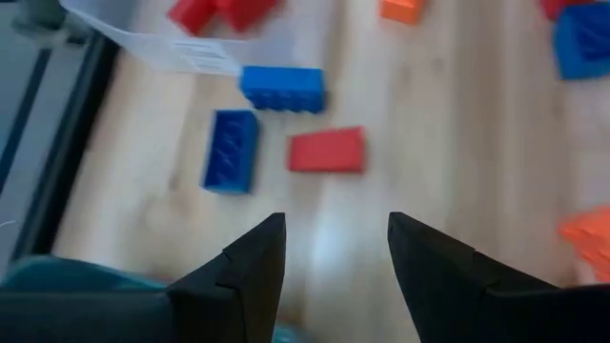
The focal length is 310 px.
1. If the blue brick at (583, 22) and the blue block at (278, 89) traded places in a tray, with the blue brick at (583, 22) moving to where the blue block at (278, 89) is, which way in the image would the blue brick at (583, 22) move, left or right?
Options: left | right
left
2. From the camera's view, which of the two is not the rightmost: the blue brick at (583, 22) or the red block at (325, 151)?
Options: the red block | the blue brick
the red block
